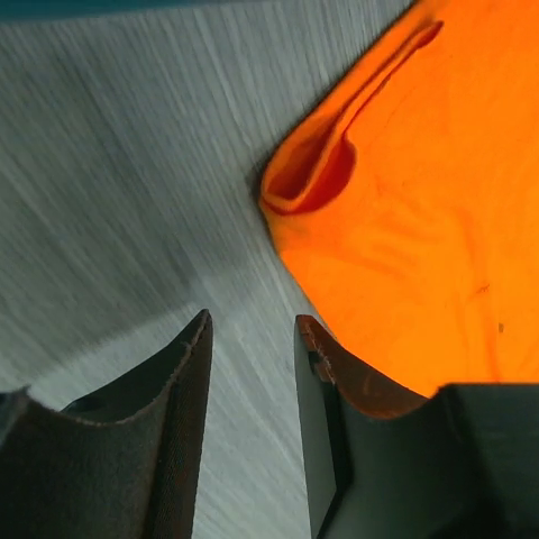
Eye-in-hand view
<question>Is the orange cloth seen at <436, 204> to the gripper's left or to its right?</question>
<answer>In this image, the orange cloth seen at <436, 204> sits on the gripper's right.</answer>
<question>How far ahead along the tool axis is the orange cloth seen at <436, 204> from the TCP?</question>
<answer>The axial distance from the jaws to the orange cloth seen at <436, 204> is 9.2 centimeters.</answer>
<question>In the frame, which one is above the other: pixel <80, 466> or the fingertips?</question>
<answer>The fingertips appear above pixel <80, 466> in the frame.</answer>
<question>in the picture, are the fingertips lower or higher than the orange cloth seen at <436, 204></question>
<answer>In the picture, the fingertips appear lower than the orange cloth seen at <436, 204>.</answer>
